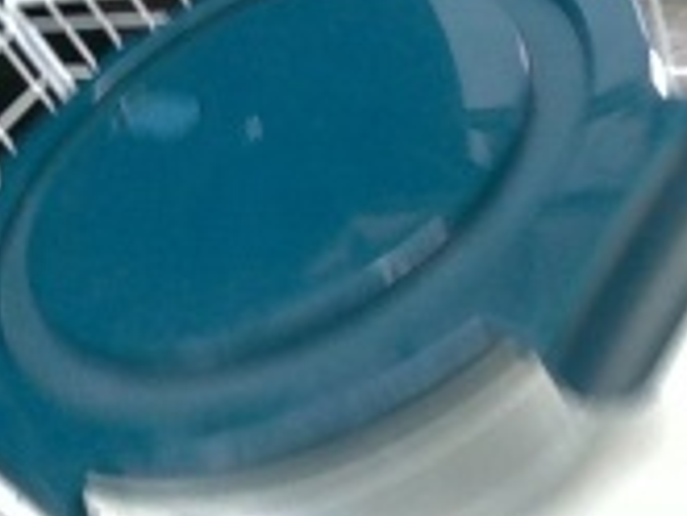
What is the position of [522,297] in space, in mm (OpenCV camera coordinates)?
(26, 6, 134)

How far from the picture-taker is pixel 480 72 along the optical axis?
0.17 meters

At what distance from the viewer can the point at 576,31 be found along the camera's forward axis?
0.17 meters

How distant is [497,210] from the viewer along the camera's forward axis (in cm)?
14.8

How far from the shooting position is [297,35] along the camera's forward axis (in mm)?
208

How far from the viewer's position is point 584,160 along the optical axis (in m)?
0.15

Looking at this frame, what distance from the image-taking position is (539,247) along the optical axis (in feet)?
0.46

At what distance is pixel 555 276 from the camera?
0.437 feet

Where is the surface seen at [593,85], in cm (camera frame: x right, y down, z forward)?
(4.2, -3.0, 15.8)

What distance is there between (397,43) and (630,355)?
0.09m

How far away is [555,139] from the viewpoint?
0.504 ft

